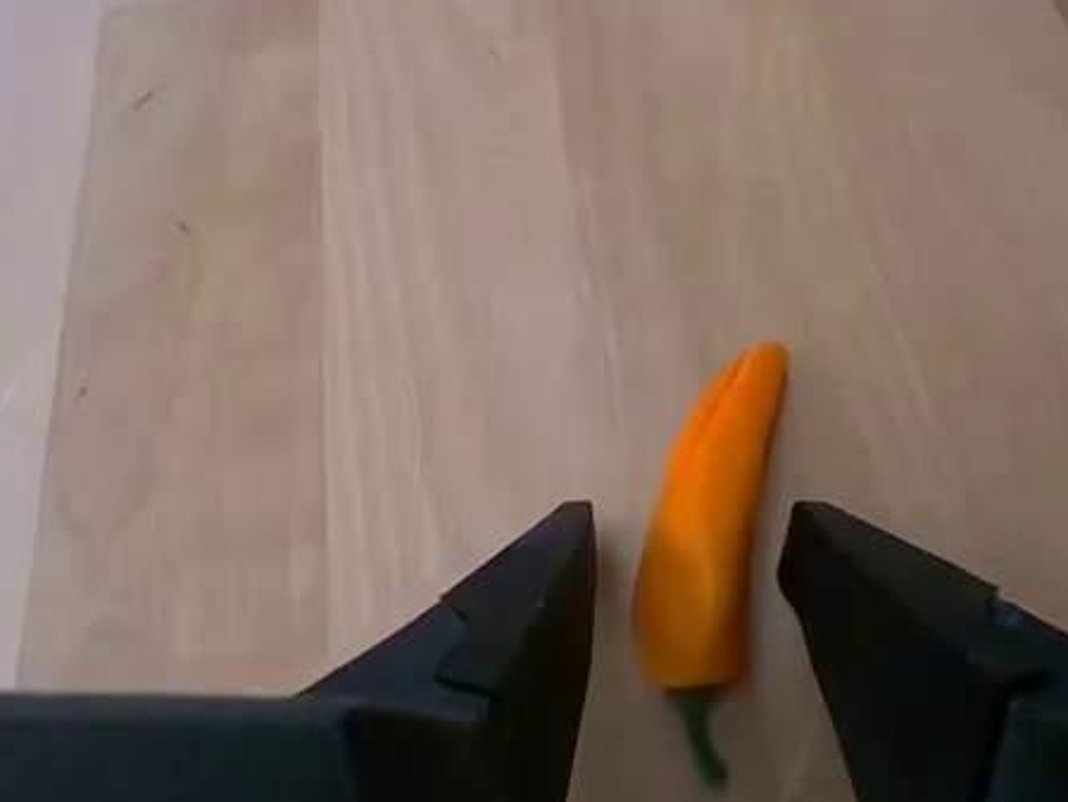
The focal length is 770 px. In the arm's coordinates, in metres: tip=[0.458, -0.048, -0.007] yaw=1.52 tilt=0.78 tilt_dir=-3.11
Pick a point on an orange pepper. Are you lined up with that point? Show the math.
Orange pepper: at (712, 531)
Where the gripper would land if lowered vertically: (700, 549)
Offset right in the picture ≈ 0.001 m
Offset up in the picture ≈ -0.002 m
Picture right, in the arm's axes = (cos(yaw), sin(yaw)) = (cos(1.52), sin(1.52)) = (0.051, 0.999)
Picture up, in the arm's axes = (-sin(yaw), cos(yaw)) = (-0.999, 0.051)
Move = offset right × picture right + offset up × picture up = 0.001 × (0.051, 0.999) + (-0.002) × (-0.999, 0.051) = (0.002, 0.001) m
Target = tip + move = (0.458, -0.048) + (0.002, 0.001) = (0.460, -0.047) m
Length of the move = √(0.002² + 0.001²) = 0.002 m
Lined up (within 0.02 m)? 0.002 < 0.02, so yes
